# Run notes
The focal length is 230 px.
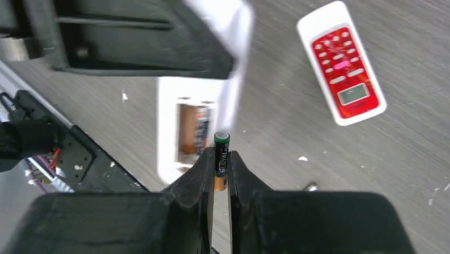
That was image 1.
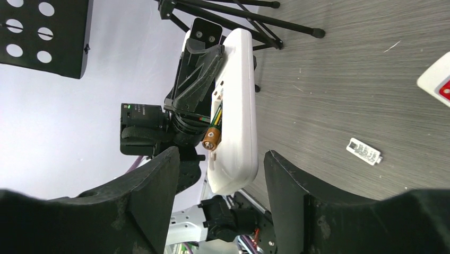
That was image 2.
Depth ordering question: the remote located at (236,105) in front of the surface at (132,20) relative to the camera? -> yes
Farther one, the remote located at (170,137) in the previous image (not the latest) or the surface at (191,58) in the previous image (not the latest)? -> remote located at (170,137) in the previous image (not the latest)
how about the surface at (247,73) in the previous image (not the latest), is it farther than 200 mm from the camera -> yes
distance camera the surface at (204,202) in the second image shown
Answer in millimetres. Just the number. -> 529
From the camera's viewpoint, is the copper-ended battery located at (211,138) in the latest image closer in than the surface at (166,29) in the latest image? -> yes
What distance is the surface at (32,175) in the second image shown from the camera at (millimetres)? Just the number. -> 608
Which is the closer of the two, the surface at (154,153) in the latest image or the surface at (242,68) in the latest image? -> surface at (242,68) in the latest image
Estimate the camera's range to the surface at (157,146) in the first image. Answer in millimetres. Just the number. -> 352
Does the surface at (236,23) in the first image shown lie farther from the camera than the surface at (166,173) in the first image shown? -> no
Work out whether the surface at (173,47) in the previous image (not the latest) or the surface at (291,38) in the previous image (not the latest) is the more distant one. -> surface at (291,38) in the previous image (not the latest)
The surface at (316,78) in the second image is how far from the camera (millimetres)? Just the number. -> 476
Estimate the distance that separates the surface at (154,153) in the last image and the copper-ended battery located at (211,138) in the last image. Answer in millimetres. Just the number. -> 192
